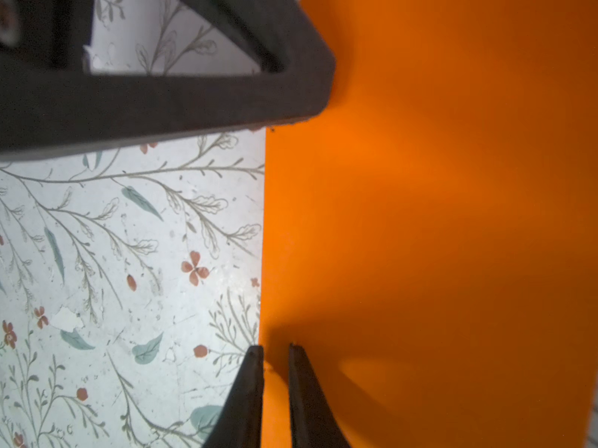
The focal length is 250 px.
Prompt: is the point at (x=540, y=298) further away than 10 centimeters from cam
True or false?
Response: false

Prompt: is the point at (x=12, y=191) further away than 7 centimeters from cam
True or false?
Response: true

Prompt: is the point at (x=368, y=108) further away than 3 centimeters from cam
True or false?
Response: true

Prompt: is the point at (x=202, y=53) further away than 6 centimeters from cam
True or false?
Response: true

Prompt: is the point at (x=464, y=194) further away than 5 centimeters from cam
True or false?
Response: true

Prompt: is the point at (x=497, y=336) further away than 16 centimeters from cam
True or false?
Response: false

